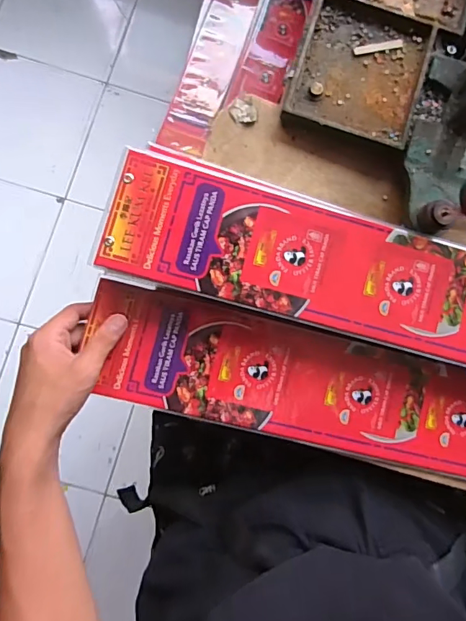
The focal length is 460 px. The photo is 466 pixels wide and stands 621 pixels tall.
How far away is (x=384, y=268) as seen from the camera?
17.27 inches

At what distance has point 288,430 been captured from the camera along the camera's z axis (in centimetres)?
49.1

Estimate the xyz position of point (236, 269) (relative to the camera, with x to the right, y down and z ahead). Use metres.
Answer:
(0.005, -0.041, 0.431)

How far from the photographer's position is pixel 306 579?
375 millimetres

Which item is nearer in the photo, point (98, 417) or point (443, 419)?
point (443, 419)

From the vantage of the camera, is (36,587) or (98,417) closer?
(36,587)

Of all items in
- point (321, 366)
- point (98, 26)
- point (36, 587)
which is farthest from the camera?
point (98, 26)

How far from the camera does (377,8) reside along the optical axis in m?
0.43

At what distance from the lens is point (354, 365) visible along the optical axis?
486mm

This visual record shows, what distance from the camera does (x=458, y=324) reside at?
0.45 meters

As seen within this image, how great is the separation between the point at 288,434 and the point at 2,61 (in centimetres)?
123.7

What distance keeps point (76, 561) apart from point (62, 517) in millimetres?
36

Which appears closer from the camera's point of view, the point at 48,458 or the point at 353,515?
the point at 48,458

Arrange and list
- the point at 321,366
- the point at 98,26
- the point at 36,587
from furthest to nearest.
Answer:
the point at 98,26, the point at 321,366, the point at 36,587

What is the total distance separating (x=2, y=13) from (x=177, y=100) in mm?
601

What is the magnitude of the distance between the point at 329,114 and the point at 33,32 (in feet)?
3.64

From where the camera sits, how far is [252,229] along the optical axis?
0.43 m

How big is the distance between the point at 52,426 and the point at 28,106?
1.05 meters

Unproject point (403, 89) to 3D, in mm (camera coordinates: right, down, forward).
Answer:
(184, -237, 448)

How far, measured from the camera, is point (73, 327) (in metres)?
0.46

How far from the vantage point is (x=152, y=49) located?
1175 mm

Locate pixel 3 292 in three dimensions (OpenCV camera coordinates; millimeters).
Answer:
(-580, -60, 1234)

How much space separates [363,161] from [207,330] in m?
0.24
